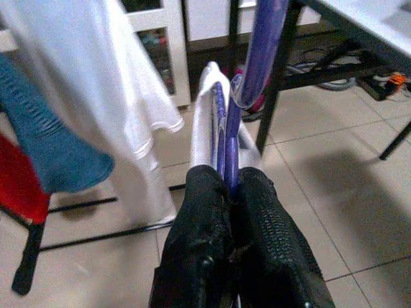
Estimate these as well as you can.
In three-dimensional space, how far apart are the spot at (87, 203) and the spot at (90, 42) (centimetres)? ~68.6 cm
Is the spot at (157, 242) more distant from the camera than 44 cm? Yep
How far is the spot at (44, 236) from the spot at (360, 160) (centimetres)? ~116.4 cm
Distance between the spot at (391, 266) and the spot at (350, 203) please
I need it in centimetres. ~21.3 cm
What's the z-distance of the spot at (44, 236) from the camera (centimetres)? ~83.1 cm
Along the viewing direction, how far away is the spot at (360, 160) (centimetres)? ~101.2 cm
How far back from the lens is the spot at (391, 266) (centimetres)? ~79.5 cm
